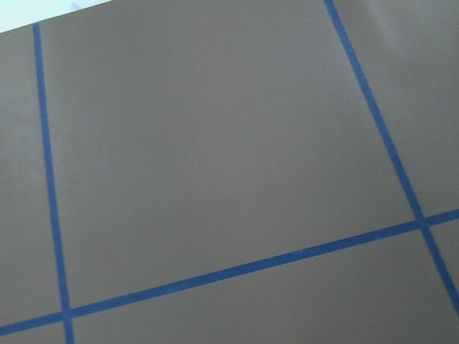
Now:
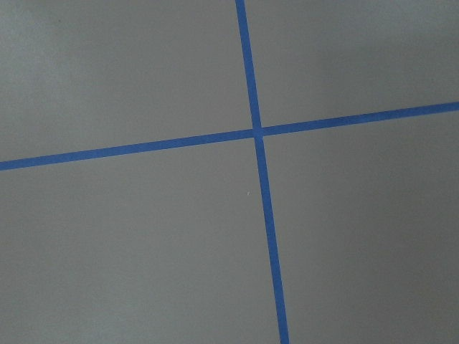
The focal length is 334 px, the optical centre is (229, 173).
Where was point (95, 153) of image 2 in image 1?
out of view
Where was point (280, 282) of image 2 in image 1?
out of view
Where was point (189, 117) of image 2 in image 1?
[8, 302]
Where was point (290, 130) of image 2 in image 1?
[102, 306]
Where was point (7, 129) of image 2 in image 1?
out of view
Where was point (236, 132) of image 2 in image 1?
[51, 313]
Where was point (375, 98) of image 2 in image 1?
[183, 263]
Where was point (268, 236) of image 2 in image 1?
out of view
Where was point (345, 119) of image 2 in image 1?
[155, 288]
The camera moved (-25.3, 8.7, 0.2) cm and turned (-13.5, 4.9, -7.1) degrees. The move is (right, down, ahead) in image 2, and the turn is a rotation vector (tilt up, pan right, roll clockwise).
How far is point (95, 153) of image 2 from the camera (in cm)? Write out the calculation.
Same point in image 1: out of view, so can't triangulate
Estimated depth ≈ 37.7 cm
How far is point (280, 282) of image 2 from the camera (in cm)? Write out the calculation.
Same point in image 1: out of view, so can't triangulate
Estimated depth ≈ 37.1 cm
